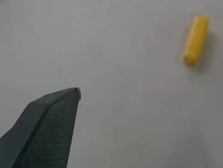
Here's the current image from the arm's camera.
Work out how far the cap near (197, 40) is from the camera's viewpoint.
approximately 6.4 in
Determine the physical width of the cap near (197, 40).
approximately 0.5 in
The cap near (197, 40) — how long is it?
approximately 1.4 in
